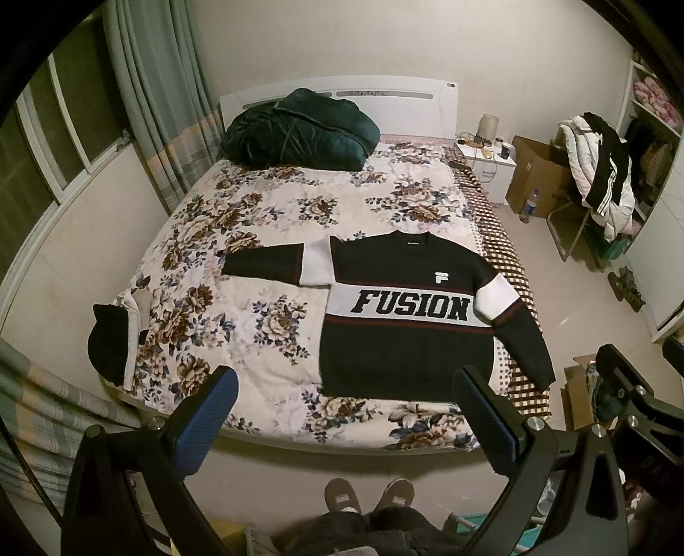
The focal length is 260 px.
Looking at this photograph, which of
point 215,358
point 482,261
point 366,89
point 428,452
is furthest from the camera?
point 366,89

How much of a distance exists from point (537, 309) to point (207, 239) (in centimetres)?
188.5

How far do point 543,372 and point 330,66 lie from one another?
2.10m

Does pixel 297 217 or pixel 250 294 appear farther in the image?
pixel 297 217

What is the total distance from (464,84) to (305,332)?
6.532ft

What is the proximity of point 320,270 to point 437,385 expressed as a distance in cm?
54.6

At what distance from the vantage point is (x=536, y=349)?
2.169ft

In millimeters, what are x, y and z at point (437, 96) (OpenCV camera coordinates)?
(681, -1395, 1419)

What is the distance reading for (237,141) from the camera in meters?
1.35

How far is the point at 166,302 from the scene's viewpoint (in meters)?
0.88

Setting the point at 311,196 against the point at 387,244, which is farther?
the point at 311,196

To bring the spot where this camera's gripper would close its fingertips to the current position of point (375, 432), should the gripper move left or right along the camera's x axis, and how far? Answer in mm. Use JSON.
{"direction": "right", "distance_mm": 89}

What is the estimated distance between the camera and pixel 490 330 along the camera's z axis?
0.72 meters

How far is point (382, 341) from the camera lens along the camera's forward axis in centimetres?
75.3

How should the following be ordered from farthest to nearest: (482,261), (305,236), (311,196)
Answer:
(311,196) → (305,236) → (482,261)

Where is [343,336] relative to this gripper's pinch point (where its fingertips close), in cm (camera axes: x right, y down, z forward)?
(0.0, 10.4, 64.2)

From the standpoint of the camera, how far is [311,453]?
958 mm

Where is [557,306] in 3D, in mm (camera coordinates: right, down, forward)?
(1413, 104, 1300)

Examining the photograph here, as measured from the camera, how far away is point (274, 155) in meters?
1.31

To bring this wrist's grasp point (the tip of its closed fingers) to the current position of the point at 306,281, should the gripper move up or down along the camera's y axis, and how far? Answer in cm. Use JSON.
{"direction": "up", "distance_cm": 6.5}

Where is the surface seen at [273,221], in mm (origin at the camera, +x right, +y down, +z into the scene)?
(-307, -303, 1104)

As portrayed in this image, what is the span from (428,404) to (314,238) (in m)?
0.74

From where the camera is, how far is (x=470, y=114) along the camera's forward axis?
1.51 metres

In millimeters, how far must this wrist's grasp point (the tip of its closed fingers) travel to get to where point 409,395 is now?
624

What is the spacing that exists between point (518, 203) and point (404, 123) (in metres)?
1.12

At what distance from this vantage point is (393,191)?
1204mm

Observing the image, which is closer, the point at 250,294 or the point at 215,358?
the point at 215,358
